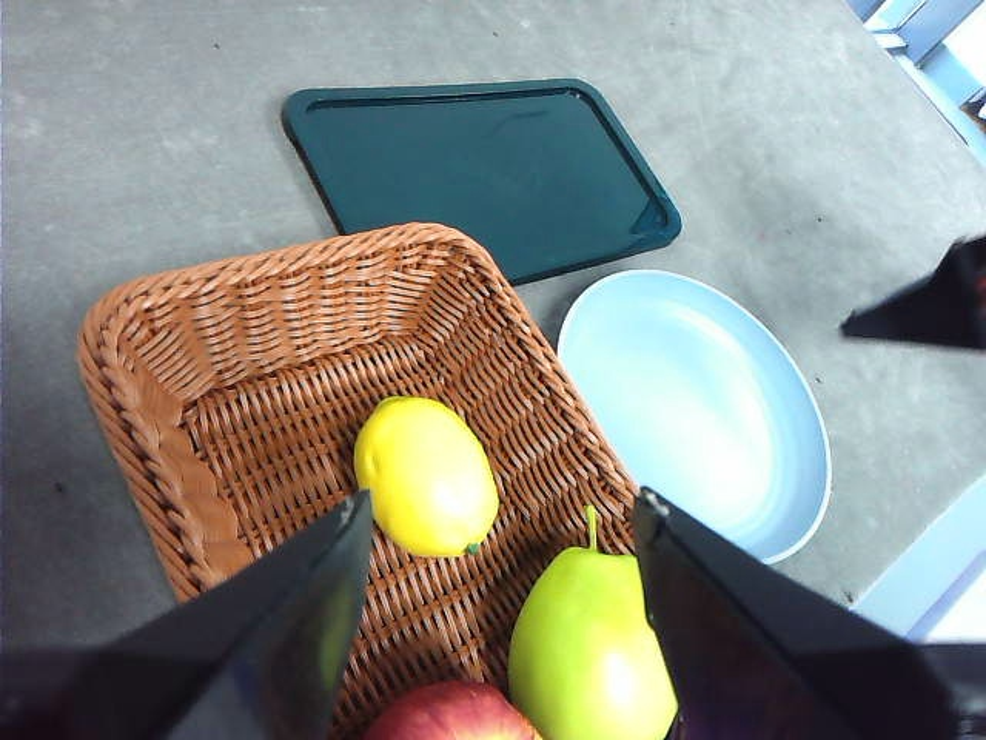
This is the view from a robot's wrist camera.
<question>Which half of the frame is the better place to drop a tool that must not touch the plate at x=706, y=409, left or right?</question>
<answer>left</answer>
<question>Would lifting the wicker basket at x=234, y=373 straight up in the picture leave it on the right side of the image?</question>
<answer>no</answer>
<question>If an object sitting exactly at the photo's centre swapped places with the wicker basket at x=234, y=373, which way would the wicker basket at x=234, y=373 move, right or left?</question>
<answer>right</answer>
